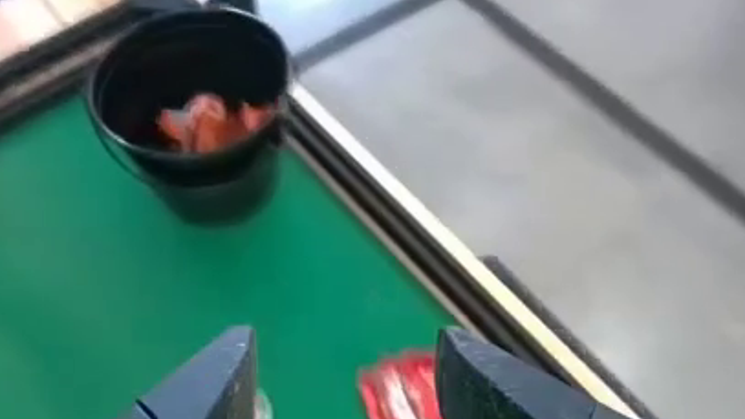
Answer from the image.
What is the separation between the fingertips and the red candy packet at pixel (399, 392)? I need it in centimetres.
Answer: 32.2 cm
